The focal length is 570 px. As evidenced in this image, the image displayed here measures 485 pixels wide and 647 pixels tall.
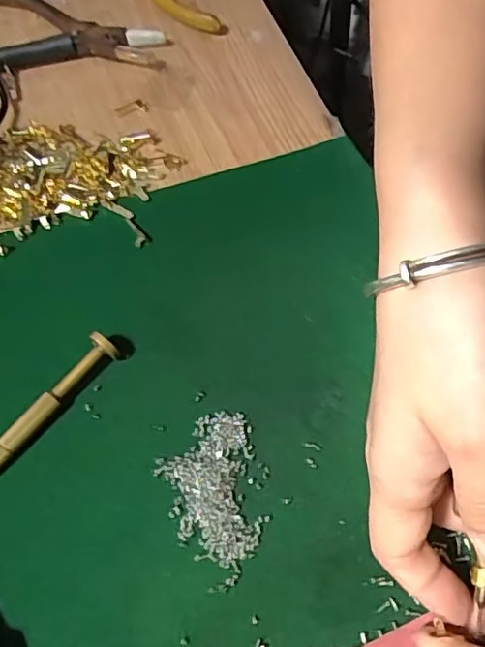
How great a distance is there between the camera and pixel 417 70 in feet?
0.65

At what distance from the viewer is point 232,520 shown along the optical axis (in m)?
0.23

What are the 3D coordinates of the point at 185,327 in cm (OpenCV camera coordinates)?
(-2.6, 0.3, 28.3)

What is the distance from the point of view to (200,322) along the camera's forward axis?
0.28 meters

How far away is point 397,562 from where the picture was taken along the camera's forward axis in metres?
0.19

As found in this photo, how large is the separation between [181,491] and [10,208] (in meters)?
0.18

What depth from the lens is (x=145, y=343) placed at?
0.28 m

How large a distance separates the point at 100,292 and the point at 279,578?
0.16m

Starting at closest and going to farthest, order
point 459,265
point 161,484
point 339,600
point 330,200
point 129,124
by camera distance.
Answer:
point 459,265 → point 339,600 → point 161,484 → point 330,200 → point 129,124

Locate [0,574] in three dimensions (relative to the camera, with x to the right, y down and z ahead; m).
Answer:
(-0.094, 0.099, 0.235)

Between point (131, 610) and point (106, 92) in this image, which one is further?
point (106, 92)

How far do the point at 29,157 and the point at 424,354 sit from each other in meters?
0.27

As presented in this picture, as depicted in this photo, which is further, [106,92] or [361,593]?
[106,92]

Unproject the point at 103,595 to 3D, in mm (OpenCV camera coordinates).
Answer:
(-53, 106, 227)

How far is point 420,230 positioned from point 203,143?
209 mm

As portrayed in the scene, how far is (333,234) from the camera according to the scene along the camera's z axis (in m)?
0.30

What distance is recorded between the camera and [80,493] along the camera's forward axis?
248 mm

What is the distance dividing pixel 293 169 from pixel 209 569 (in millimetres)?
214

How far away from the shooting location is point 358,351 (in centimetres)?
26.5

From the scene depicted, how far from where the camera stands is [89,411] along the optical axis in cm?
26.6

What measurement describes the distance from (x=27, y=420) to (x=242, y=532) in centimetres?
10.4

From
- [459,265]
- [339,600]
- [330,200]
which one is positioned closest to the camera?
[459,265]

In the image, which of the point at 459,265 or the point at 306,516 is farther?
the point at 306,516
